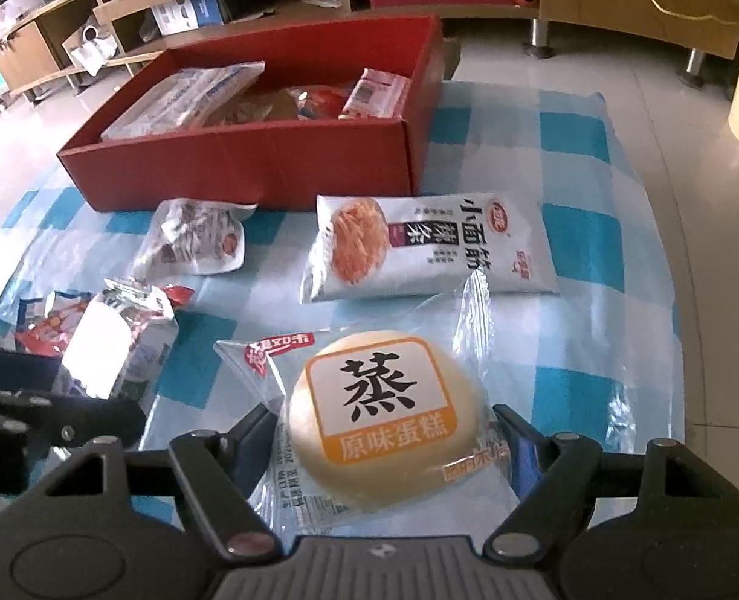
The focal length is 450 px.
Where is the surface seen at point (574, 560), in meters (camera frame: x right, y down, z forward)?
(0.027, 0.035, 0.048)

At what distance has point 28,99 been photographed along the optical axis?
1350mm

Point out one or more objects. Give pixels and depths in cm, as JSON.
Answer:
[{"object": "steamed cake pkt", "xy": [379, 413], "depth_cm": 10.6}]

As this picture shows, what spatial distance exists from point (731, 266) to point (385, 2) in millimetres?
822

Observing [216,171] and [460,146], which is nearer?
[216,171]

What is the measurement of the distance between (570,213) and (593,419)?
133 millimetres

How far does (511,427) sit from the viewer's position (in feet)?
0.353

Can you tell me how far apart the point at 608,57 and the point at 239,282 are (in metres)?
1.020

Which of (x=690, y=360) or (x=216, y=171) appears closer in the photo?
(x=216, y=171)

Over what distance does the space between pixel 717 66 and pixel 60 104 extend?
2066mm

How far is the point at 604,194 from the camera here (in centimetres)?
26.8

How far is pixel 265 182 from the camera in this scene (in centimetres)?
27.9

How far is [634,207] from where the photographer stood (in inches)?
10.64

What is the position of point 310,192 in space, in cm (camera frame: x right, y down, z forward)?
(-3.7, -6.8, 28.0)

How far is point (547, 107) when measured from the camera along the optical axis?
12.94 inches

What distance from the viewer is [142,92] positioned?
0.365 meters

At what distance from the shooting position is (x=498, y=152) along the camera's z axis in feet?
0.992

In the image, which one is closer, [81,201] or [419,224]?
[419,224]
